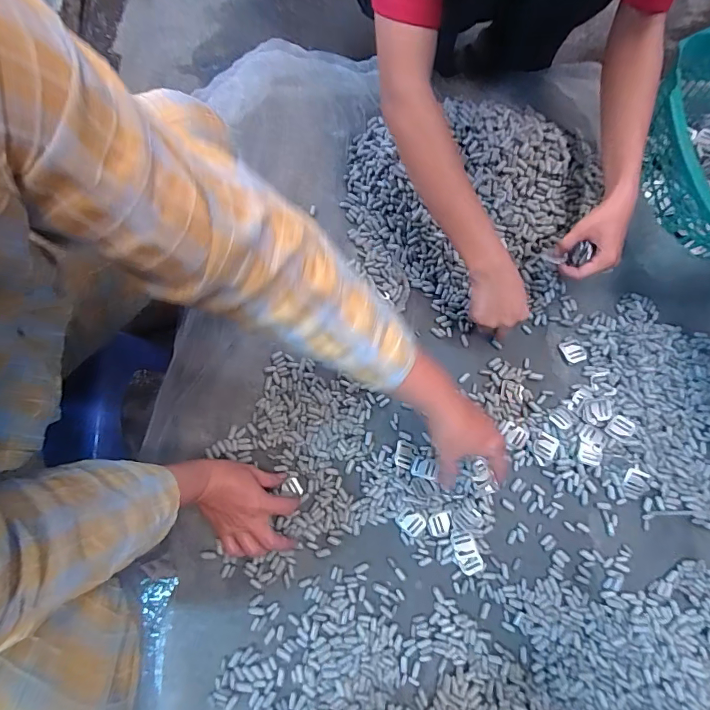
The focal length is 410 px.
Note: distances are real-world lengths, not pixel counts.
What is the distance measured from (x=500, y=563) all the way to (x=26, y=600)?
51.5cm

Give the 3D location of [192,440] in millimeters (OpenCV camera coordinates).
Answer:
(-223, 117, 568)

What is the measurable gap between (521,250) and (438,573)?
47.7 cm

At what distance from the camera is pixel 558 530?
567 mm

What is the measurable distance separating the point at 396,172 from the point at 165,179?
0.487 meters

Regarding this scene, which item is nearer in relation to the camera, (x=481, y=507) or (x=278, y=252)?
(x=278, y=252)

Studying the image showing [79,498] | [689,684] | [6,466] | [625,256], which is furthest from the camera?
[625,256]

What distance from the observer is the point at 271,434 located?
574 millimetres

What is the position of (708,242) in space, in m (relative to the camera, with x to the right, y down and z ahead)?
(0.463, -0.148, 0.544)

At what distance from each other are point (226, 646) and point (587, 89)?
1001 millimetres

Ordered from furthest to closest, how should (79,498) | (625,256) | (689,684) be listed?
(625,256) → (689,684) → (79,498)

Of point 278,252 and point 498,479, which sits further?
point 498,479

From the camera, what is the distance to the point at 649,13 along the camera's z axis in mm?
524

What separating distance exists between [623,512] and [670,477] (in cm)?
8.2

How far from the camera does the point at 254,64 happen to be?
2.122ft

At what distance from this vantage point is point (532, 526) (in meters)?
0.569

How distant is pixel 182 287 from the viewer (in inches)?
10.68

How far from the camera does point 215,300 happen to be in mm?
293

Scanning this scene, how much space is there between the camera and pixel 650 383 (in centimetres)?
60.3

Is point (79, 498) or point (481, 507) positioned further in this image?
point (481, 507)

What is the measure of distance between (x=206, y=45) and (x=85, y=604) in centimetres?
109.1

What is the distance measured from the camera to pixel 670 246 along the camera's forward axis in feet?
2.044

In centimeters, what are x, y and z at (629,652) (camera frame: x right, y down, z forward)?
(33.9, 36.8, 51.3)
